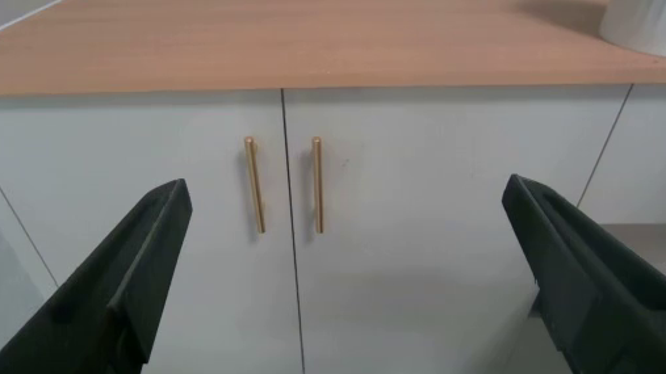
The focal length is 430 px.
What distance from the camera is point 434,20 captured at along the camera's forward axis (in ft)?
2.178

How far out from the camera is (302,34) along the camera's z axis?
60.5 cm

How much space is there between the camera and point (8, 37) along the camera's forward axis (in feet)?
2.034

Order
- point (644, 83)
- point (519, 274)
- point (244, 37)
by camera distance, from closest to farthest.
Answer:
point (644, 83)
point (244, 37)
point (519, 274)

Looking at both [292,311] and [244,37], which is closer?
[244,37]

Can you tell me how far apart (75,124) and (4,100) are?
0.271ft

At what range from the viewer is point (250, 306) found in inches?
28.94

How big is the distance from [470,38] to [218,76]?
333 millimetres

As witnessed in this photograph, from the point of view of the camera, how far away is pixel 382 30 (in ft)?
2.030

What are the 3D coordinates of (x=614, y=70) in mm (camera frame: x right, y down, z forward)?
(307, -127, 488)

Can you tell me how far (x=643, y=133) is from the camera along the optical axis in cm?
55.1

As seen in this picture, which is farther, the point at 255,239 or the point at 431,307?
the point at 431,307

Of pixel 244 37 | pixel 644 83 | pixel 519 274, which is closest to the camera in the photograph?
pixel 644 83

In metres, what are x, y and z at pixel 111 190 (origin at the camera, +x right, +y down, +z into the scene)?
(-0.308, 0.006, 0.583)

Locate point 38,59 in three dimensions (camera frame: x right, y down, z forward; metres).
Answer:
(-0.370, -0.160, 0.532)

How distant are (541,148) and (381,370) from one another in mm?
549

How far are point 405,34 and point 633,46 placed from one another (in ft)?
0.885

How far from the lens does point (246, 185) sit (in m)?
0.582

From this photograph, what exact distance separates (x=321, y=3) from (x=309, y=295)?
508mm

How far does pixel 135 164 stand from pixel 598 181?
61.9 centimetres

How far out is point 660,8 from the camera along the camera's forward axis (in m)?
0.492

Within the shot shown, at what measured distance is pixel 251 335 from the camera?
78.6cm
